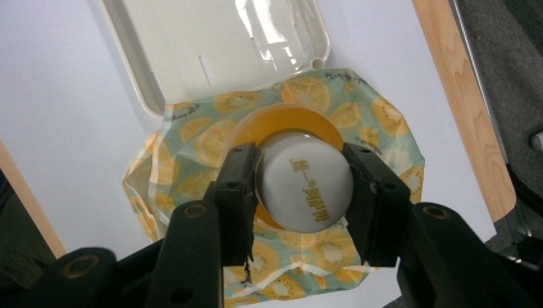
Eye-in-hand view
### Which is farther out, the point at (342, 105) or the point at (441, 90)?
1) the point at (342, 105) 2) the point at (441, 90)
2) the point at (441, 90)

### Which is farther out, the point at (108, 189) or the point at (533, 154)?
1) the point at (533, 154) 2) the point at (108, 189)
1) the point at (533, 154)

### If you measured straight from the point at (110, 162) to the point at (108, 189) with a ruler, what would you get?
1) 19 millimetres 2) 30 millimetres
2) 30 millimetres

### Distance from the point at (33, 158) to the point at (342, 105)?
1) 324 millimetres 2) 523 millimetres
1) 324 millimetres

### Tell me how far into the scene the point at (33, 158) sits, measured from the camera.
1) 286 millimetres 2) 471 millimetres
1) 286 millimetres

